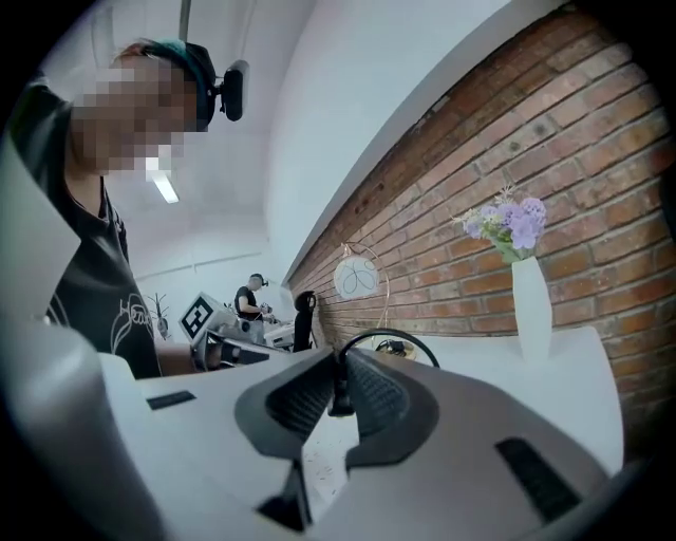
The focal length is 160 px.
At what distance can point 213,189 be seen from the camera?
2.12m

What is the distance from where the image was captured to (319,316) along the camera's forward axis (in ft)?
5.37

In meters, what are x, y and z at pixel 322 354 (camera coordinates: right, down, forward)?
(-0.011, 0.056, 0.099)

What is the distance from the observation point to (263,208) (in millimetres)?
2994

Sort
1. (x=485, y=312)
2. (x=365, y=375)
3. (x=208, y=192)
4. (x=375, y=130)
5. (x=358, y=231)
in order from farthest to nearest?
(x=208, y=192) > (x=358, y=231) > (x=375, y=130) > (x=485, y=312) > (x=365, y=375)

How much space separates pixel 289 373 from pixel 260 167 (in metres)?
2.90

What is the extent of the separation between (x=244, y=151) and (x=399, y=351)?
275.0 cm

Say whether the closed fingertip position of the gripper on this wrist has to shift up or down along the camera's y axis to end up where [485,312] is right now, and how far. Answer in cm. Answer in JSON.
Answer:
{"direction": "down", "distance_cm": 6.8}

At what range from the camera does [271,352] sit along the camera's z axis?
17.3 centimetres

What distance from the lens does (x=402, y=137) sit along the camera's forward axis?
46.0 cm

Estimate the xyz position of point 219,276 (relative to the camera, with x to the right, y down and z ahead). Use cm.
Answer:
(-207.7, 10.8, 238.0)

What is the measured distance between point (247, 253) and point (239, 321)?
292.5cm

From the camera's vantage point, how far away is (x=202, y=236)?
2.37 m

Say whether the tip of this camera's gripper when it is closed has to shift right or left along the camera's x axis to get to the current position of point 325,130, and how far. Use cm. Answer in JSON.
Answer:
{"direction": "left", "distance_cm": 5.9}

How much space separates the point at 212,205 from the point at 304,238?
8.859ft

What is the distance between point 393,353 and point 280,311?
2594 millimetres

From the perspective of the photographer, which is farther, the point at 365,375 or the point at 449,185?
the point at 449,185

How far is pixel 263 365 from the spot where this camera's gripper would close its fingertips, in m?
0.05

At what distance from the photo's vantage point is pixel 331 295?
1262mm

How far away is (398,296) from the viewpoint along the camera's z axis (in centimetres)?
65.4

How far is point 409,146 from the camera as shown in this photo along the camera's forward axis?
0.45m

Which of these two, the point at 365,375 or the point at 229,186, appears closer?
the point at 365,375

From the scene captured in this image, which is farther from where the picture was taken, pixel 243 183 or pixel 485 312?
pixel 243 183

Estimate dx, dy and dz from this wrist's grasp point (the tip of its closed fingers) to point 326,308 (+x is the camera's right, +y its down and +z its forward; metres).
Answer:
(-0.107, 0.287, 1.299)

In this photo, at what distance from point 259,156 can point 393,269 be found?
2515mm

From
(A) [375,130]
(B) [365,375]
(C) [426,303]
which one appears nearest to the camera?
(B) [365,375]

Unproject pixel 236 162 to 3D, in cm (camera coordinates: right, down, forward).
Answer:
(-151.9, -158.3, 184.3)
